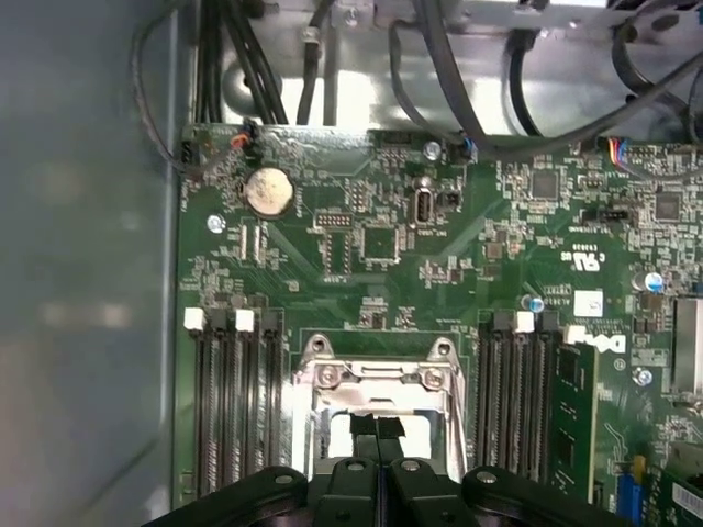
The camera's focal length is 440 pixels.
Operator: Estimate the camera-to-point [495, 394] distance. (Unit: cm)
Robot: Approximately 19.8 centimeters
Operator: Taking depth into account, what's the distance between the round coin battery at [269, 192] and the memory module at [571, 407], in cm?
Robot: Approximately 15.7 centimeters
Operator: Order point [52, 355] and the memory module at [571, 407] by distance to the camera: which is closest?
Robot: Point [52, 355]
